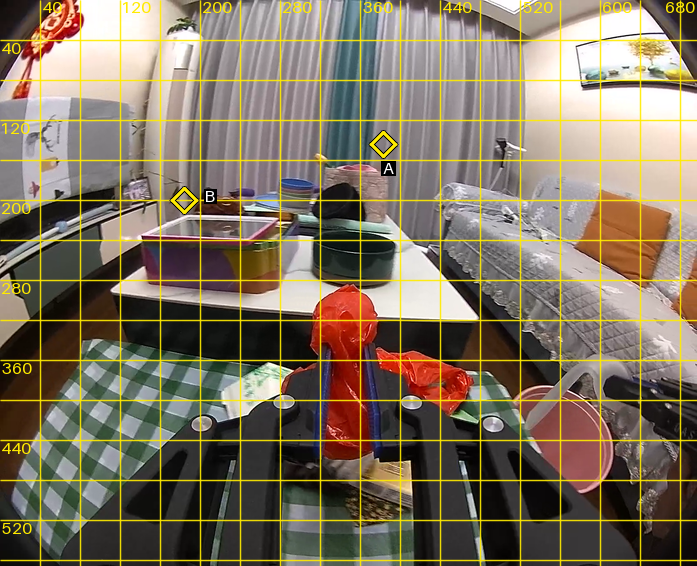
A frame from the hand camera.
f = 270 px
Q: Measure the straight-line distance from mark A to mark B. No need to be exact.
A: 1.6 m
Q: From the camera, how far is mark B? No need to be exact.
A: 1.7 m
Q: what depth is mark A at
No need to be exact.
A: 1.9 m
